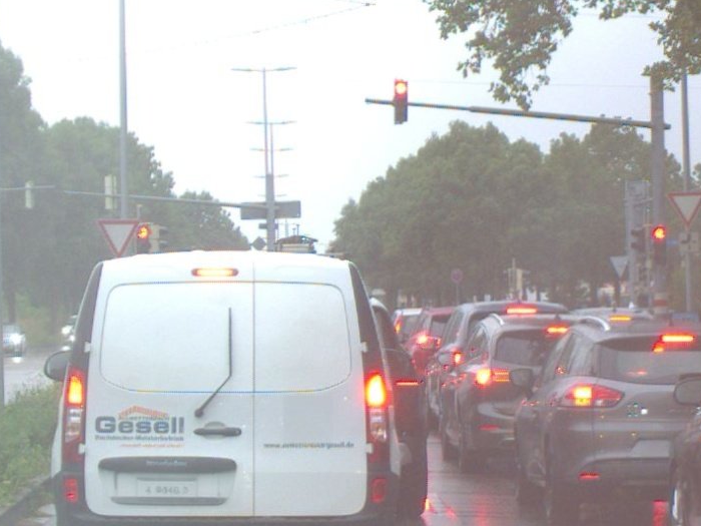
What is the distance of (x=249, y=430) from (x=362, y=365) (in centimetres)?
64

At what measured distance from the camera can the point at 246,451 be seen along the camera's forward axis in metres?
17.0

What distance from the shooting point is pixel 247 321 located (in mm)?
17024

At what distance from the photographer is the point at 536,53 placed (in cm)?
6371

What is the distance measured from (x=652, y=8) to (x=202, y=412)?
51.0 metres

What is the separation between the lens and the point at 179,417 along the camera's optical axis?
16994 mm

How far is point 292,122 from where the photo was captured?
56.0 ft

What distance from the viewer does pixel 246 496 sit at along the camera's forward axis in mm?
16942

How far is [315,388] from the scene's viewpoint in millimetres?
17025

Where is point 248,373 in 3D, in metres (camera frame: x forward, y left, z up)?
(16.99, 0.50, -0.54)

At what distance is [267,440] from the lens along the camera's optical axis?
1702 centimetres

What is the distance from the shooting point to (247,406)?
1702cm

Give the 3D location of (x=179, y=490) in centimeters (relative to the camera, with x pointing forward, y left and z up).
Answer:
(1699, 85, -112)

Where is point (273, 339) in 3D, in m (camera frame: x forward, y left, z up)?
(17.01, 0.38, -0.38)
